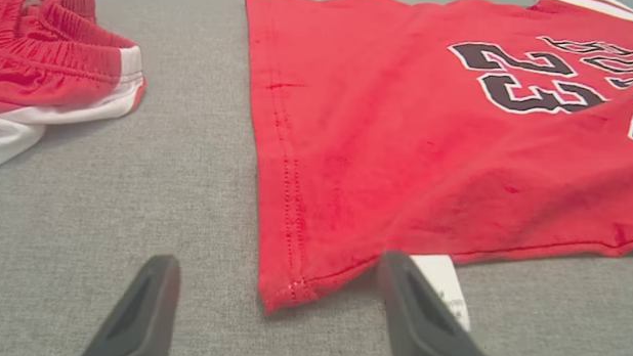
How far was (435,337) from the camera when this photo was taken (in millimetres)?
80

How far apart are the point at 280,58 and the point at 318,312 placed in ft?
0.614

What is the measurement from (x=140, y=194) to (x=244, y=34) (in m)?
0.187

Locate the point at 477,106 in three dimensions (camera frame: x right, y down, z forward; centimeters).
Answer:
(9.1, -4.0, 29.4)

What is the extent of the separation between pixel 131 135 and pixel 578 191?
0.213m

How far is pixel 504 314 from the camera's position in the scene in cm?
20.3

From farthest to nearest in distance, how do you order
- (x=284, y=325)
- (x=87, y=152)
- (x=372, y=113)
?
(x=372, y=113)
(x=87, y=152)
(x=284, y=325)

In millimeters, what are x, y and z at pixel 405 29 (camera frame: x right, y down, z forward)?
(63, -106, 372)

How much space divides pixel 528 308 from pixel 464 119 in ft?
0.377

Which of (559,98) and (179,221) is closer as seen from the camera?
(179,221)

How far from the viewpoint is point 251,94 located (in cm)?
29.8

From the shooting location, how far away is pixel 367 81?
0.302 meters

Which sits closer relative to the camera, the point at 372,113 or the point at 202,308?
the point at 202,308

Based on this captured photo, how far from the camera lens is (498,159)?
0.233 metres

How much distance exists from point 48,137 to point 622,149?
11.72 inches

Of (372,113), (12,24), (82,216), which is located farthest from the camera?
(12,24)

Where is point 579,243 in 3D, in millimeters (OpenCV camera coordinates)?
(113, 29, 225)

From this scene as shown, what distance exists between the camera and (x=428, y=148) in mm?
261

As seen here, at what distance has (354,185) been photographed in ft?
0.776

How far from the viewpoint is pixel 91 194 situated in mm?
224

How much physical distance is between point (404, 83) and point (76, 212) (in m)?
0.197

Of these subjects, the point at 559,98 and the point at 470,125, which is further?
the point at 559,98

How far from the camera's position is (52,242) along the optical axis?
20.3 centimetres
